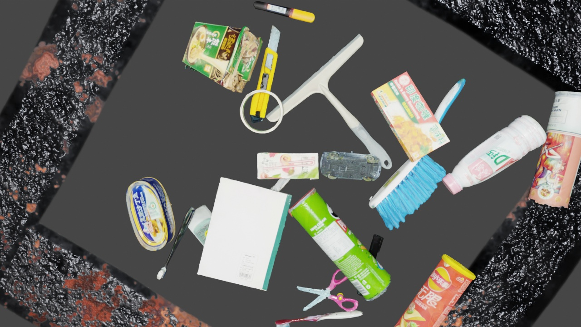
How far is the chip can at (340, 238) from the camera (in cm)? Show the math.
Edges: (300, 199), (382, 293)
True span across the view ≈ 24.7 cm
Apparent span = √((382 - 300)² + (293 - 199)²) = 125 px
Focal length ≈ 420 px
Depth = focal length × true span / apparent span = 420 × 24.7 / 125 = 83.0 cm
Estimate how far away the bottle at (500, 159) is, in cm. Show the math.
Edges: (445, 186), (541, 125)
True span across the view ≈ 22.0 cm
Apparent span = √((541 - 445)² + (186 - 125)²) = 114 px
Depth = focal length × true span / apparent span = 420 × 22.0 / 114 = 81.1 cm
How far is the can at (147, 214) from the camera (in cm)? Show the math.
Edges: (139, 179), (162, 248)
True span across the view ≈ 14.8 cm
Apparent span = √((162 - 139)² + (248 - 179)²) = 73 px
Depth = focal length × true span / apparent span = 420 × 14.8 / 73 = 85.2 cm
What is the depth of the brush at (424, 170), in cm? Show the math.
Edges: (465, 79), (371, 208)
True span across the view ≈ 31.3 cm
Apparent span = √((465 - 371)² + (208 - 79)²) = 160 px
Depth = focal length × true span / apparent span = 420 × 31.3 / 160 = 82.2 cm
